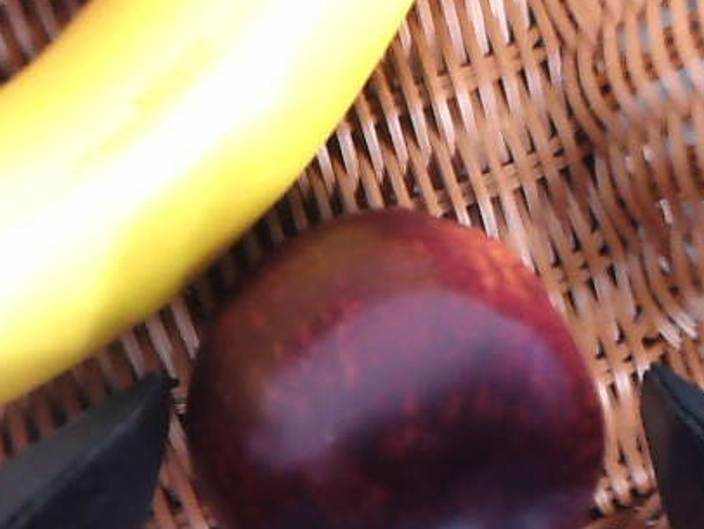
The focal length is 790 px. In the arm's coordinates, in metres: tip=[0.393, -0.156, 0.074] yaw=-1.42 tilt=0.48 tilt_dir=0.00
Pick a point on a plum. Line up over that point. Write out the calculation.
Plum: pixel (396, 411)
Where the gripper would land: (415, 391)
Error right in the image: about -0.005 m
Error up in the image: about 0.001 m
Image right, in the arm's axes = (cos(yaw), sin(yaw)) = (cos(-1.42), sin(-1.42)) = (0.150, -0.989)
Image up, in the arm's axes = (-sin(yaw), cos(yaw)) = (0.989, 0.150)
Move = error right * image right + error up * image up = -0.005 * (0.150, -0.989) + 0.001 * (0.989, 0.150) = (0.000, 0.005) m
Target = tip + move = (0.393, -0.156) + (0.000, 0.005) = (0.393, -0.151) m
Length of the move = sqrt(0.000^2 + 0.005^2) = 0.005 m
Lined up before the move (within 0.02 m)? 0.005 < 0.02, so yes
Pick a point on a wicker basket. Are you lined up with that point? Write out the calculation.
Wicker basket: pixel (673, 132)
Where the gripper would land: (415, 391)
Error right in the image: about 0.049 m
Error up in the image: about 0.044 m
Image right, in the arm's axes = (cos(yaw), sin(yaw)) = (cos(-1.42), sin(-1.42)) = (0.150, -0.989)
Image up, in the arm's axes = (-sin(yaw), cos(yaw)) = (0.989, 0.150)
Move = error right * image right + error up * image up = 0.049 * (0.150, -0.989) + 0.044 * (0.989, 0.150) = (0.051, -0.042) m
Target = tip + move = (0.393, -0.156) + (0.051, -0.042) = (0.444, -0.198) m
Length of the move = sqrt(0.051^2 + (-0.042)^2) = 0.066 m
Lined up (within 0.02 m)? 0.066 >= 0.02, so no
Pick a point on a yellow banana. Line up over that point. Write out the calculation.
Yellow banana: pixel (189, 97)
Where the gripper would land: (415, 391)
Error right in the image: about -0.034 m
Error up in the image: about 0.043 m
Image right, in the arm's axes = (cos(yaw), sin(yaw)) = (cos(-1.42), sin(-1.42)) = (0.150, -0.989)
Image up, in the arm's axes = (-sin(yaw), cos(yaw)) = (0.989, 0.150)
Move = error right * image right + error up * image up = -0.034 * (0.150, -0.989) + 0.043 * (0.989, 0.150) = (0.037, 0.040) m
Target = tip + move = (0.393, -0.156) + (0.037, 0.040) = (0.430, -0.116) m
Length of the move = sqrt(0.037^2 + 0.040^2) = 0.054 m
Lined up before the move (within 0.02 m)? 0.054 >= 0.02, so no
